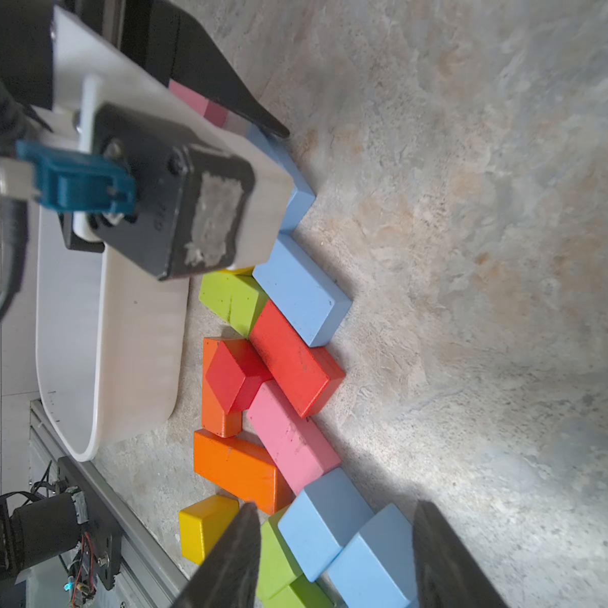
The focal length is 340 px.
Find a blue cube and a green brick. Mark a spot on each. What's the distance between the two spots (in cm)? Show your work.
Blue cube: pixel (329, 511), depth ≈ 16.1 cm
Green brick: pixel (231, 294), depth ≈ 21.9 cm
Difference in the image plane ≈ 11.9 cm
Depth difference = 21.9 - 16.1 = 5.8 cm
Total distance = √(difference in the image plane² + depth difference²) = √(11.9² + 5.8²) = 13.2 cm
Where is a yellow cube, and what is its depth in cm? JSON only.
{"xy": [204, 520], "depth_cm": 22.4}
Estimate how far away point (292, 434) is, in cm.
18.8
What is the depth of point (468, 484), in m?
0.144
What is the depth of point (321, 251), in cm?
19.2
